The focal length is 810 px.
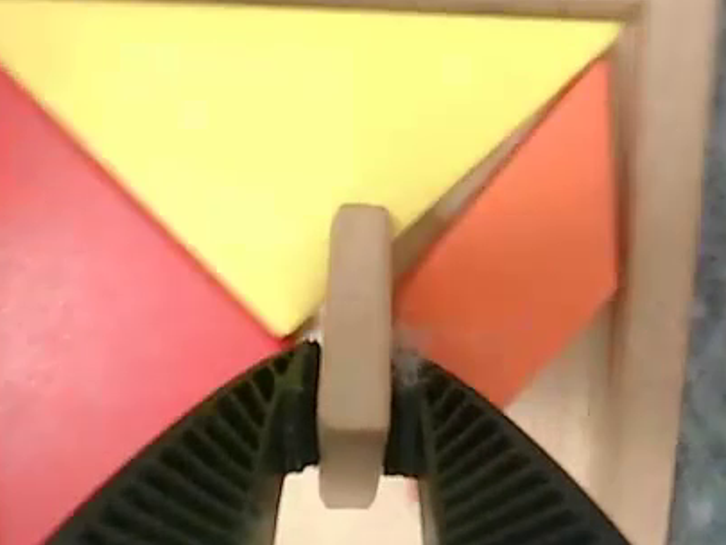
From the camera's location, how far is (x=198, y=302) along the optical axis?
13.6 centimetres

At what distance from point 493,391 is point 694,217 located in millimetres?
43

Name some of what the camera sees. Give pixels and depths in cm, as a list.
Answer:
- smaller orange triangle (535, 255): 13.0 cm
- large yellow triangle (264, 119): 12.6 cm
- large red triangle (67, 298): 13.7 cm

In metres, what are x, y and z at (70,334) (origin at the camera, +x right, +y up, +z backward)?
(-0.049, -0.010, -0.139)

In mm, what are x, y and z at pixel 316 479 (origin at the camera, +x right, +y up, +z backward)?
(-8, -37, -149)

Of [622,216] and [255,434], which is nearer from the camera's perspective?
[255,434]

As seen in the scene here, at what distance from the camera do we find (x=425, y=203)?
127 millimetres

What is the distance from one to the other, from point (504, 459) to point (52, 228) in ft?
0.267

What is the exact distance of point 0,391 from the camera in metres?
0.142

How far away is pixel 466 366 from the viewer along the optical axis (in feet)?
0.442

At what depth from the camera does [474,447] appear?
0.344ft

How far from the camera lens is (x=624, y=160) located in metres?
0.129

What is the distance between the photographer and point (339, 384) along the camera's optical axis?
4.27 inches

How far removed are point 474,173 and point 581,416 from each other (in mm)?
48

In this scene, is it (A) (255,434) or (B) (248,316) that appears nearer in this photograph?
(A) (255,434)

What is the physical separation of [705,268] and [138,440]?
4.01 inches

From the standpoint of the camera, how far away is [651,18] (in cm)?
12.1
